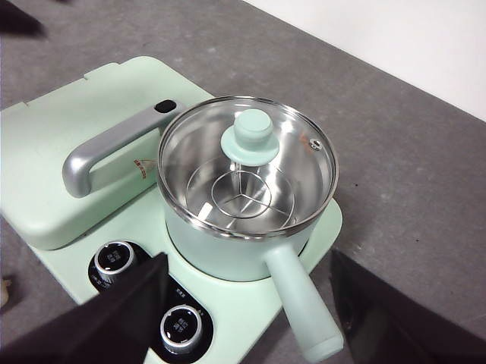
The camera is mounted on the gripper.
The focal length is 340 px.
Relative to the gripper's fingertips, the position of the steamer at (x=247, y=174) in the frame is higher.
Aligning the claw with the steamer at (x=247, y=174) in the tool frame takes 0.2 centimeters left and 3.4 centimeters down.
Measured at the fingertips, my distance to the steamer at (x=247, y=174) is 19.0 centimeters.
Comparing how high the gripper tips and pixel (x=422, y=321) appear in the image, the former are higher.
